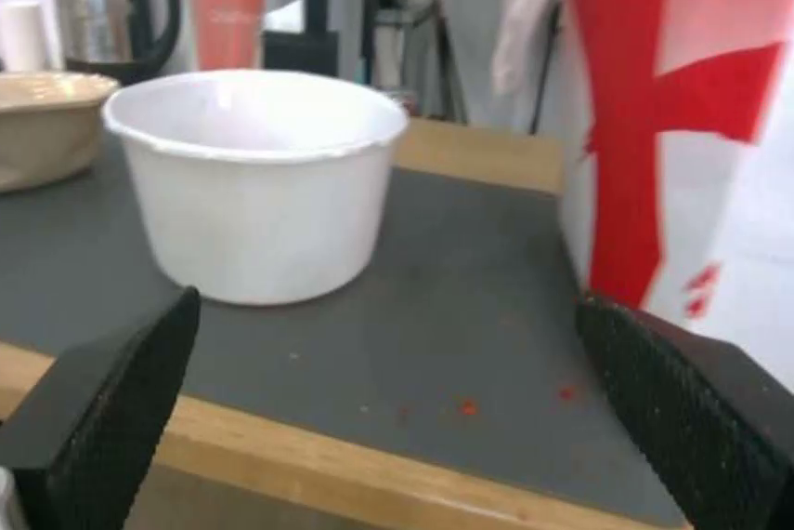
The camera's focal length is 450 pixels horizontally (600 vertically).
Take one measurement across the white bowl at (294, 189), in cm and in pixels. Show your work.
Actual size: about 18.3 cm
Opposite edges: (132, 181), (385, 194)
Apparent size = sqrt((385 - 132)^2 + (194 - 181)^2) = 253 px
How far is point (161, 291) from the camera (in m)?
0.333
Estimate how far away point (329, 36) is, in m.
0.780
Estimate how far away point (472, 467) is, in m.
0.236
